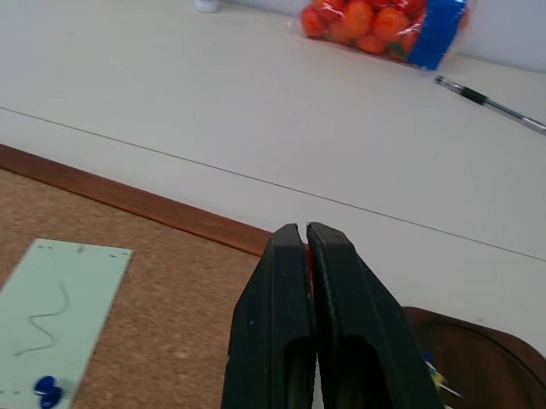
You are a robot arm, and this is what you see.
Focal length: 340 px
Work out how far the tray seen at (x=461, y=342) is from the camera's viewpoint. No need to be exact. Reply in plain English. The distance from the camera to the tray seen at (x=461, y=342) is 16 cm.
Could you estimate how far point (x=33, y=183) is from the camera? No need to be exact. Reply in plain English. In this image, the depth of point (x=33, y=183) is roughly 20 cm.
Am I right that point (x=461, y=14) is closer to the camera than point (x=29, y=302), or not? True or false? false
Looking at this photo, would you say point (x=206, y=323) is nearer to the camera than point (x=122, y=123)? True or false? true
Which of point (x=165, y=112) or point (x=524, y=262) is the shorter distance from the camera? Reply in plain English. Checking point (x=165, y=112) against point (x=524, y=262), the one with less depth is point (x=524, y=262).
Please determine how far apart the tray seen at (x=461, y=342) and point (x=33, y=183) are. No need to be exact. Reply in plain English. The 3D distance between the tray seen at (x=461, y=342) and point (x=33, y=183) comes to 25 cm.
